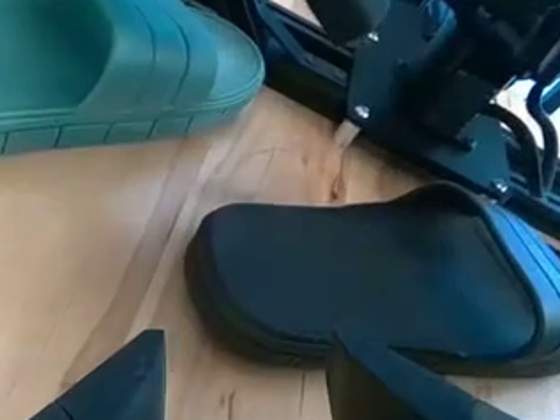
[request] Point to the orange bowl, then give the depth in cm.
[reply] not in frame
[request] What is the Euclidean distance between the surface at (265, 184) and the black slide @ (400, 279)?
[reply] 10.2 cm
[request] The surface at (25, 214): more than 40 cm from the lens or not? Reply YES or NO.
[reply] NO
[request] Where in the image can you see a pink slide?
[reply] not in view
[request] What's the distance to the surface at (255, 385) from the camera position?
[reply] 26.2 cm
